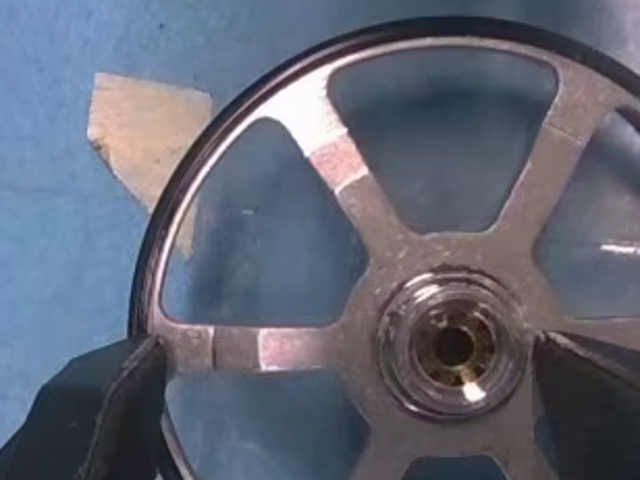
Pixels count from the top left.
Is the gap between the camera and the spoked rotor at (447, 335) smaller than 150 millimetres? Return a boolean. True
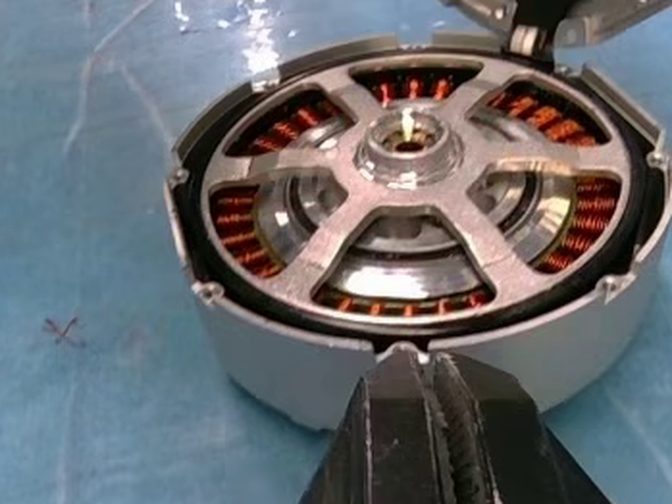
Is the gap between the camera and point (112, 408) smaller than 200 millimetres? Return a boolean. True
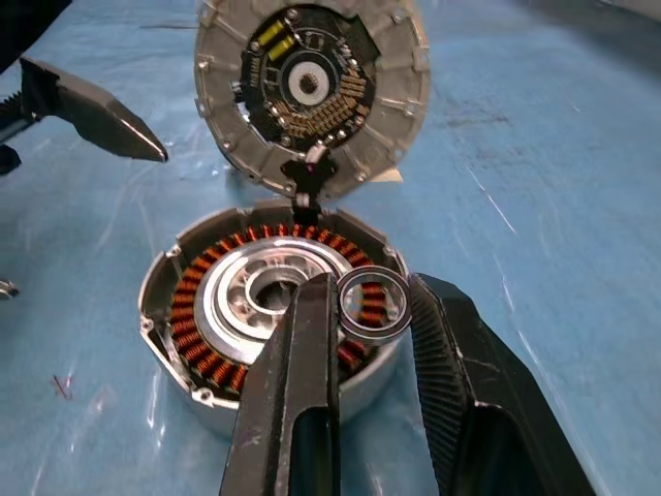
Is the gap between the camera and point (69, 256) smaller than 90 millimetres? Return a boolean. False
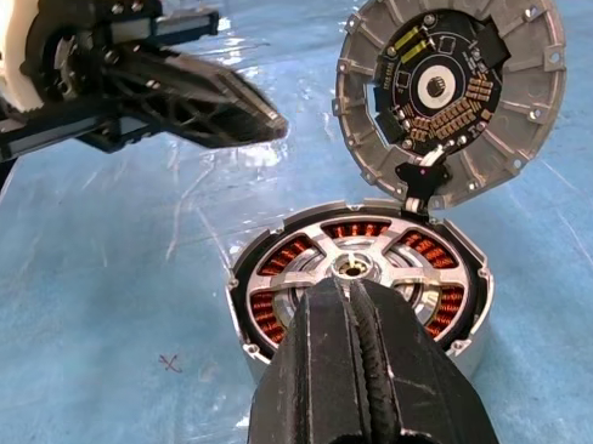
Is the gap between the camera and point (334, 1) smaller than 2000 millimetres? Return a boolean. True
